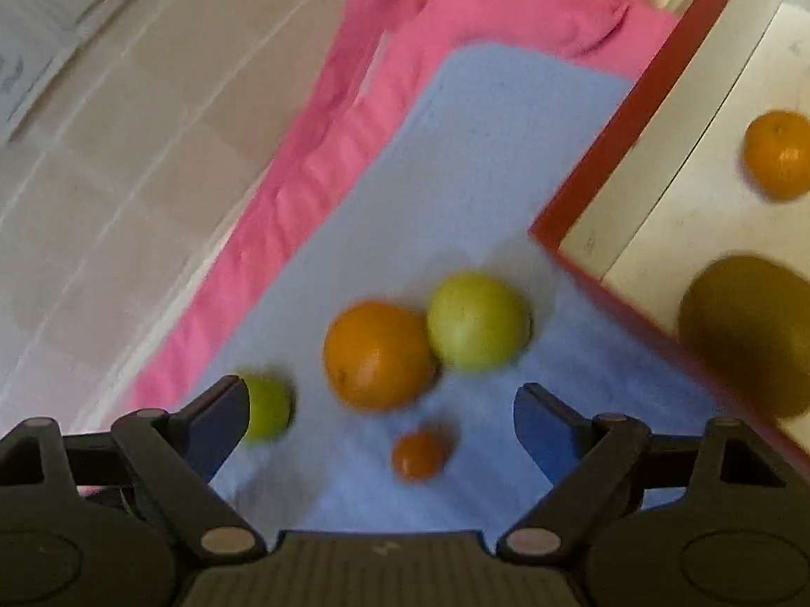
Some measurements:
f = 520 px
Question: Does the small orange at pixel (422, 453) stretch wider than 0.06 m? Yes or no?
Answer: no

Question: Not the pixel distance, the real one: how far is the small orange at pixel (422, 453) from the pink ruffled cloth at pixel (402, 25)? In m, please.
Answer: Straight line: 0.300 m.

